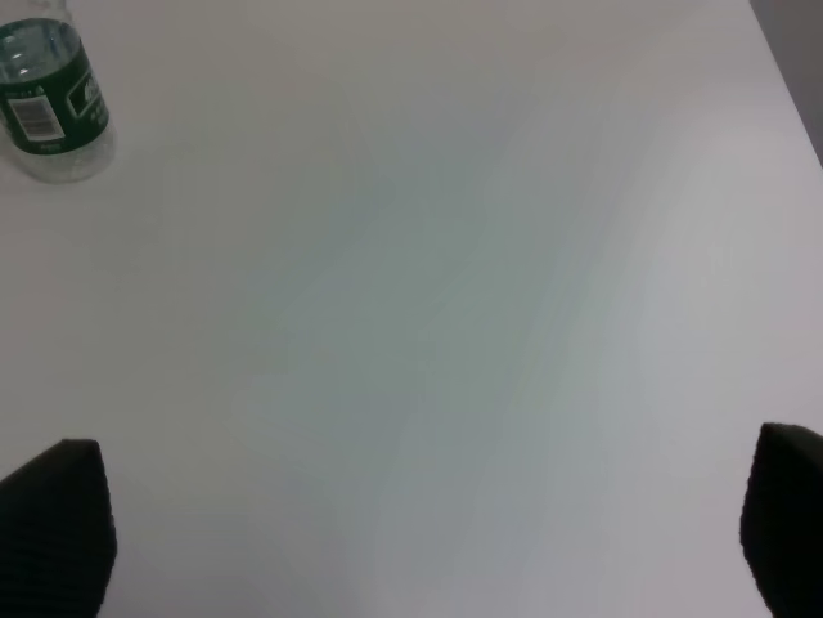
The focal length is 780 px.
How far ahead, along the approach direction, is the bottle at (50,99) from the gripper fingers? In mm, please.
289 millimeters

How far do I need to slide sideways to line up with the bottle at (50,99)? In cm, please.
Left 16.6 centimeters

